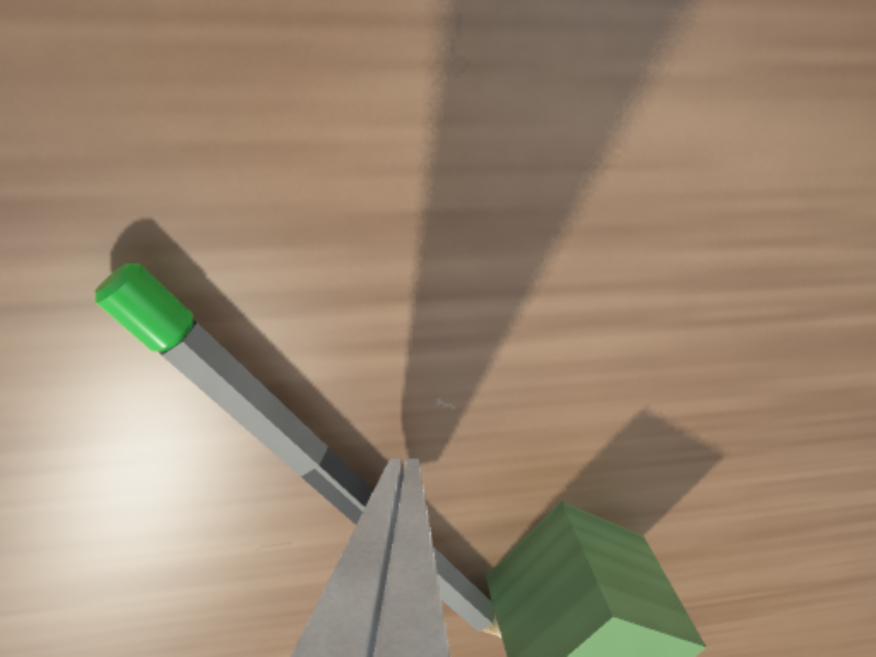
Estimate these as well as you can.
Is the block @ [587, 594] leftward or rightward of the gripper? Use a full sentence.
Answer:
To bring the tool in line with the block @ [587, 594], nudge it right.
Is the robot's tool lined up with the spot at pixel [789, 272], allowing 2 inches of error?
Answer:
no
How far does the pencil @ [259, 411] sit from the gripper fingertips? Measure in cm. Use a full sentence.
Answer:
The pencil @ [259, 411] lies roughly 3.3 centimetres from the fingertips.
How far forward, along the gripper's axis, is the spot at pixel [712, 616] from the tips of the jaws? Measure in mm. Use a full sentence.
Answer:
Ignoring sideways offset, the spot at pixel [712, 616] is ahead of the fingertips along the gripper's pointing direction by 36 millimetres.
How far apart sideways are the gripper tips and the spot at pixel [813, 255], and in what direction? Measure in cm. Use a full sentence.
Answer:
Compared with the fingertips, the spot at pixel [813, 255] sits off to the side by 7.3 centimetres right.
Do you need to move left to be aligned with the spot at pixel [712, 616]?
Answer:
no
